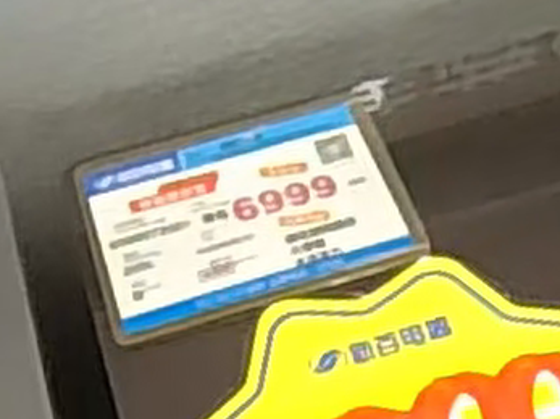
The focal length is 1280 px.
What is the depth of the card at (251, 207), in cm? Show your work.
Endpoints: (91, 258), (397, 171)
Actual size ~ 15.7 cm
Apparent size = sqrt((397 - 91)**2 + (258 - 171)**2) = 318 px
Depth = focal length * actual size / apparent size = 1280 * 15.7 / 318 = 63.2 cm
